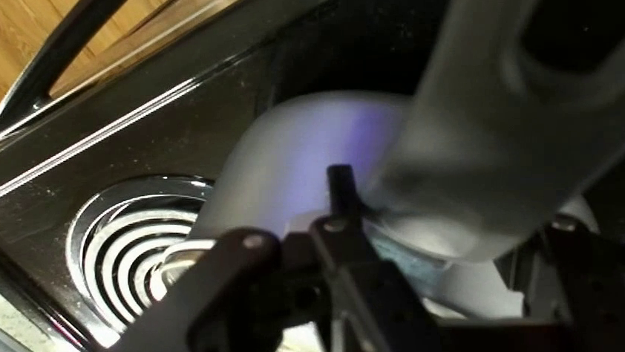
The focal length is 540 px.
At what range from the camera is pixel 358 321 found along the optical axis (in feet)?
0.298

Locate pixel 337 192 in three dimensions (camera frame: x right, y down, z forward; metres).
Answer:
(0.007, 0.005, 0.150)

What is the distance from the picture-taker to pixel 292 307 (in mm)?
120

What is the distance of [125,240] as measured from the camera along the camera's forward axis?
14.79 inches

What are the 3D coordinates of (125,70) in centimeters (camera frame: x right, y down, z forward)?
(-10.7, -6.0, 31.1)

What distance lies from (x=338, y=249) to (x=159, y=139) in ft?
0.796

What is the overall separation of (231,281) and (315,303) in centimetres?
2.4

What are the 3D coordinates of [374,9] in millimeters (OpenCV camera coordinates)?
(31, -85, 272)

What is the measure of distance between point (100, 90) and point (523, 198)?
0.267m

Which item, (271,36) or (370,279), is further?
(271,36)

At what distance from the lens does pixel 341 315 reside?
102 millimetres

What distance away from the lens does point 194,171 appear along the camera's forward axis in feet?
1.143

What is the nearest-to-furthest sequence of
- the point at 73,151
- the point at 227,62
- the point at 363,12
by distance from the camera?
1. the point at 363,12
2. the point at 227,62
3. the point at 73,151

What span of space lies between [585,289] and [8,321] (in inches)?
22.58

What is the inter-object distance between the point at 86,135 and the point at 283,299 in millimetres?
262

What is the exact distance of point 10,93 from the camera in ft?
1.359

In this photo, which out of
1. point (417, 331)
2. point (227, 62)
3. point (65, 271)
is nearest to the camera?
point (417, 331)

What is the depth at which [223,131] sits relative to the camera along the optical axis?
0.327 meters

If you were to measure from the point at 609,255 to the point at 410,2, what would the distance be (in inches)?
7.20

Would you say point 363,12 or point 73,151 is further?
point 73,151

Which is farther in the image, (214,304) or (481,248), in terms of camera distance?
(481,248)

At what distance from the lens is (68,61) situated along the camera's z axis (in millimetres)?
404

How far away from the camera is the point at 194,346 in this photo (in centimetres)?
9.0
